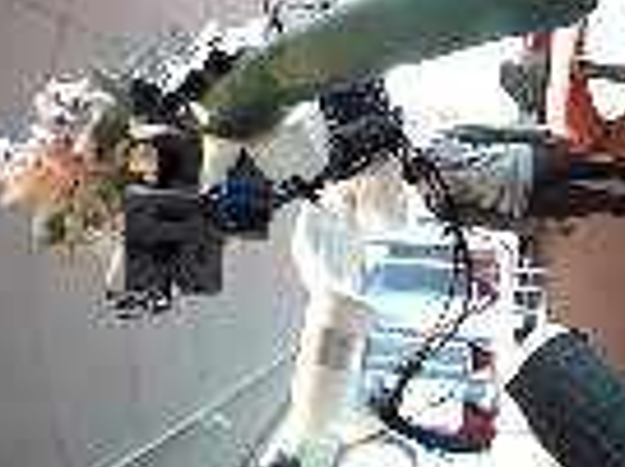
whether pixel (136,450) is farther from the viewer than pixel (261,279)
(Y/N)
N
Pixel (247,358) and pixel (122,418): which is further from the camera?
Pixel (247,358)
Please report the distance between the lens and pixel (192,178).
0.8 ft
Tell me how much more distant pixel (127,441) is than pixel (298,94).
5.1 ft
